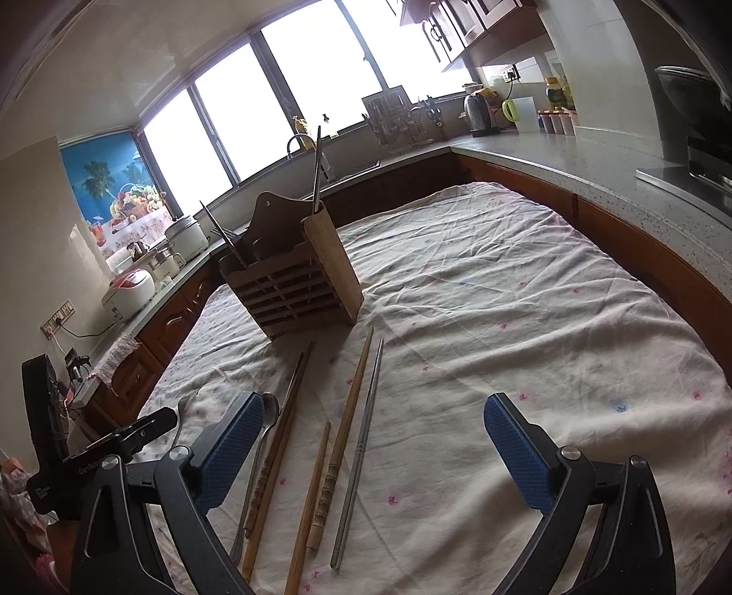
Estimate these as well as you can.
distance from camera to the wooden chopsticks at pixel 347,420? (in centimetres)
around 22.7 centimeters

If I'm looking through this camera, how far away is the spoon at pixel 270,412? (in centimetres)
around 26.0 centimeters

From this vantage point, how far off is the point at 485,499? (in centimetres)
around 12.9 centimeters

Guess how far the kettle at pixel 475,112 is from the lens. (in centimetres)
around 102.5 centimeters

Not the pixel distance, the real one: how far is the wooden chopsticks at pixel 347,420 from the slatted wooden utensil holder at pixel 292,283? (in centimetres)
around 17.4 centimeters

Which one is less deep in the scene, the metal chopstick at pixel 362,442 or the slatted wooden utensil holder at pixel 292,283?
the metal chopstick

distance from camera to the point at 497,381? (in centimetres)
around 20.0 centimeters

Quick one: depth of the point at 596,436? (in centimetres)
around 12.2 centimeters

